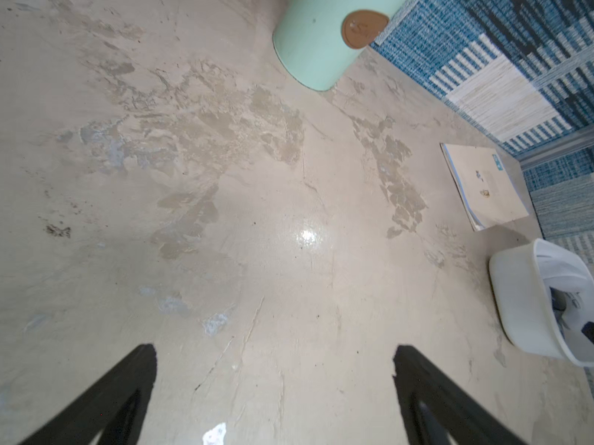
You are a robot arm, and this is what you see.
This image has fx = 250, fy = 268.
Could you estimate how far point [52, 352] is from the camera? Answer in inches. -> That's 5 inches.
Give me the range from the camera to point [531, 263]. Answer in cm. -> Somewhere near 39 centimetres.
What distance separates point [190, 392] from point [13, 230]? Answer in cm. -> My estimate is 15 centimetres.
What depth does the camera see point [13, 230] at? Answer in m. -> It's roughly 0.14 metres from the lens.
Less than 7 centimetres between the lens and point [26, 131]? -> Nope.
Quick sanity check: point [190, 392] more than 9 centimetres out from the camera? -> Yep.
